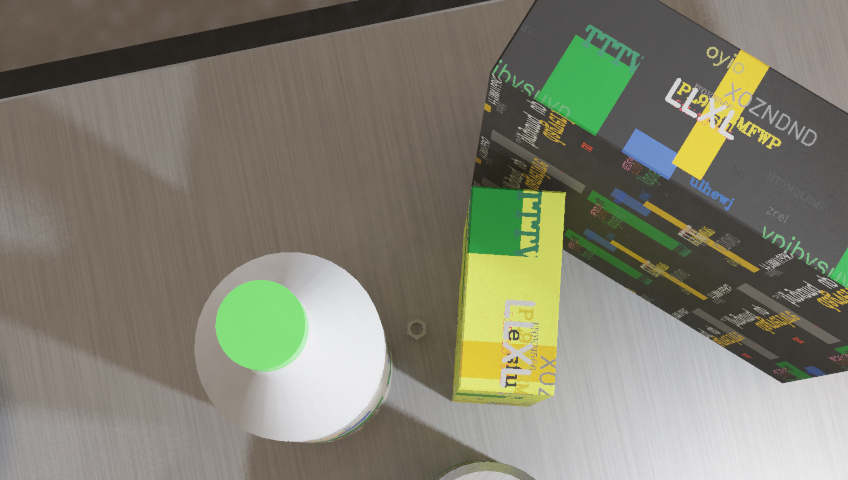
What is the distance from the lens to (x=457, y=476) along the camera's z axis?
732mm

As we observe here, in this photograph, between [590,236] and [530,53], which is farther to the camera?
[590,236]

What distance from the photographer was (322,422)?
26.05 inches

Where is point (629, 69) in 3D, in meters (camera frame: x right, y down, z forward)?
(0.072, -0.060, 0.591)

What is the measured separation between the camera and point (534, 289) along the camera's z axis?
684 millimetres

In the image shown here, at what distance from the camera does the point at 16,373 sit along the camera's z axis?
86.0cm

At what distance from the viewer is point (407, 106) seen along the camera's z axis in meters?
0.876

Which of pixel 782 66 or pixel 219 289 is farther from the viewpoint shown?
pixel 782 66

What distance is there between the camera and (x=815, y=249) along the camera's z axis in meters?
0.583

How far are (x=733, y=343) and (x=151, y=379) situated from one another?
294mm

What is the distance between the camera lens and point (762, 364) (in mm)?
838

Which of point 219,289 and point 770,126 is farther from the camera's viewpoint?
point 219,289

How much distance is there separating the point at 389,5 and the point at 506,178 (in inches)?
35.77

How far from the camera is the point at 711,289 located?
2.397 ft

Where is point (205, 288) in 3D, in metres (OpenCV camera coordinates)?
(-0.112, 0.025, 0.865)

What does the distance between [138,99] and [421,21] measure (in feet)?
0.504

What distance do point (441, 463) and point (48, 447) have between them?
0.657 ft
